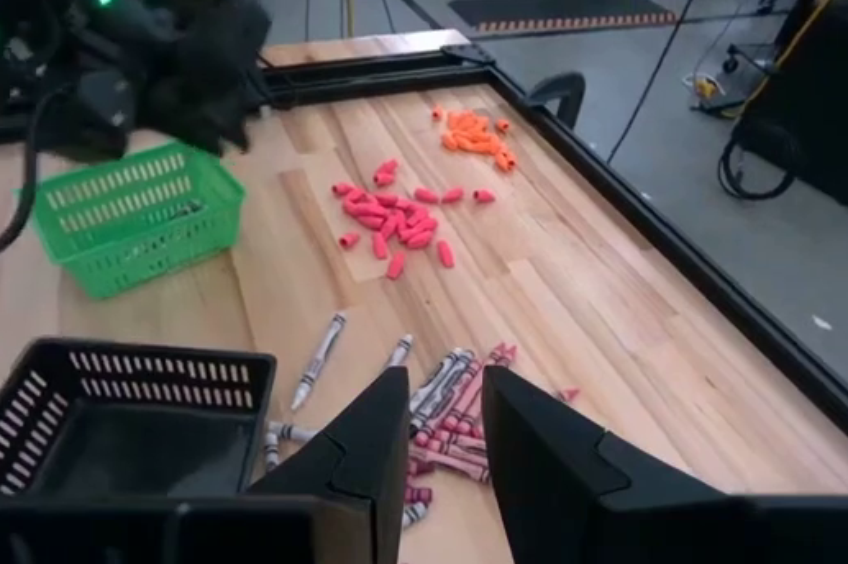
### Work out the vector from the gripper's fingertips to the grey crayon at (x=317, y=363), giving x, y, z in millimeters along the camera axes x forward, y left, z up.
283, 73, -32

